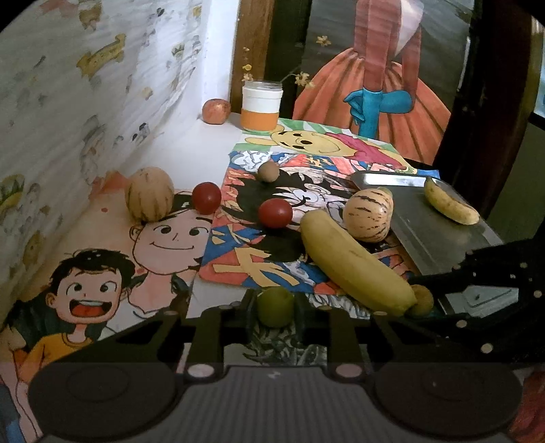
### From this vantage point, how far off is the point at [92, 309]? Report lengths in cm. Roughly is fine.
14 centimetres

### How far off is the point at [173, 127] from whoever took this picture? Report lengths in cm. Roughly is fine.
42 centimetres

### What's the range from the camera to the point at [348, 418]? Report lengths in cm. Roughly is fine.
4 centimetres

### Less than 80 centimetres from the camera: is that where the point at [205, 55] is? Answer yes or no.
Yes

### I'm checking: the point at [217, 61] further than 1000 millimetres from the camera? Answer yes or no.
No

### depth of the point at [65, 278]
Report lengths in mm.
151 millimetres

